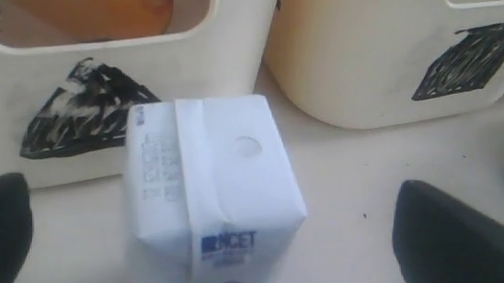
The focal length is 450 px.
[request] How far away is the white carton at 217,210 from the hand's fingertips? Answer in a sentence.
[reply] The separation between the fingertips and the white carton at 217,210 measures 14 millimeters.
